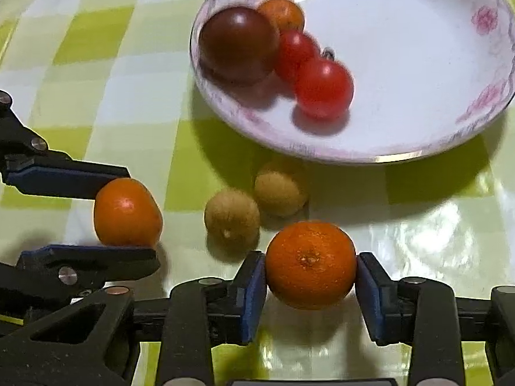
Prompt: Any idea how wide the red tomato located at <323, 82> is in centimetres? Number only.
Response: 3

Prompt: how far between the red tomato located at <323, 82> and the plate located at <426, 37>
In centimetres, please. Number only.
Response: 9

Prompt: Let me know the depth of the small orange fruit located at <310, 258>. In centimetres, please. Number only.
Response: 14

